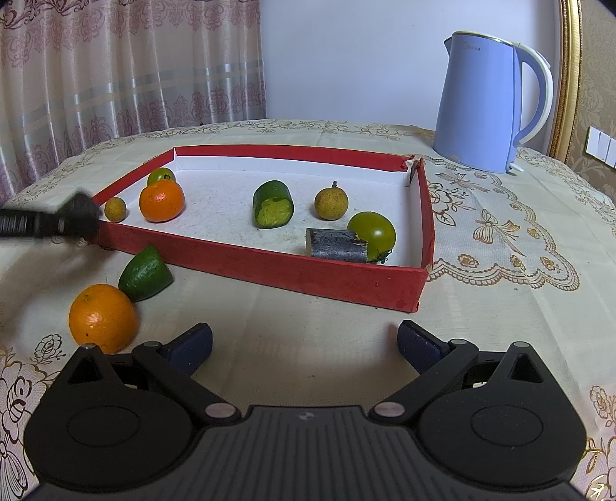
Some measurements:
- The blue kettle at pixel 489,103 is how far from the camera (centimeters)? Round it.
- approx. 33 centimeters
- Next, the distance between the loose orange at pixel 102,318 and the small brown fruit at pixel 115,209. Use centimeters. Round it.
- approx. 17 centimeters
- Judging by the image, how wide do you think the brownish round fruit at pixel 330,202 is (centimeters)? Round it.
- approx. 3 centimeters
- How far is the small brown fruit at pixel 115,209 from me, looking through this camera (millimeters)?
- approx. 245 millimeters
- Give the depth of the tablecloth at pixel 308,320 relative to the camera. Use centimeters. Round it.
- approx. 17 centimeters
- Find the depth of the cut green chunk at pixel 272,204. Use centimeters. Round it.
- approx. 22 centimeters
